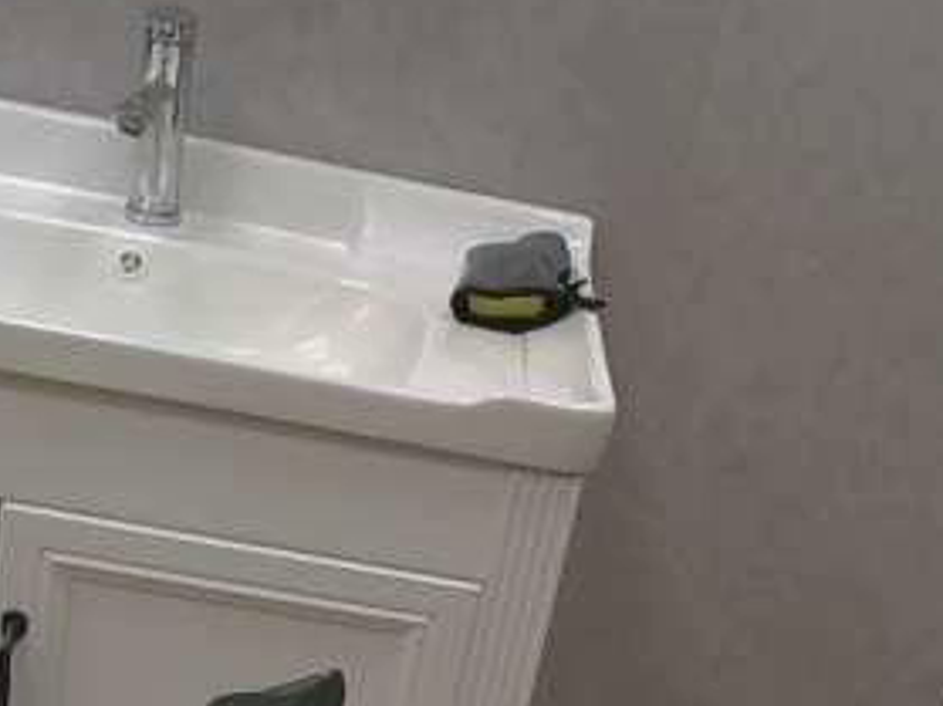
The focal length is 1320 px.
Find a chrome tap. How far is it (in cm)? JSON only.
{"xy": [157, 113], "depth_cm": 114.7}
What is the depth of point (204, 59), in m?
1.219
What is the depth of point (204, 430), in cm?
85.7
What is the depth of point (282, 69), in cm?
122.6
